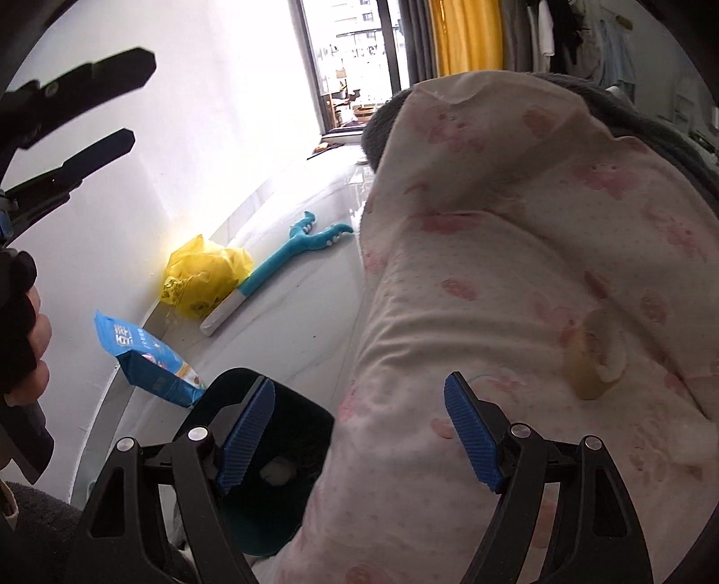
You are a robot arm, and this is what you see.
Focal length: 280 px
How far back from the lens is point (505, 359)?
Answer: About 0.15 metres
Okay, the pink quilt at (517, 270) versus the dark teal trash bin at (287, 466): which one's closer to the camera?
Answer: The pink quilt
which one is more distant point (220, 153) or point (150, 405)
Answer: Point (220, 153)
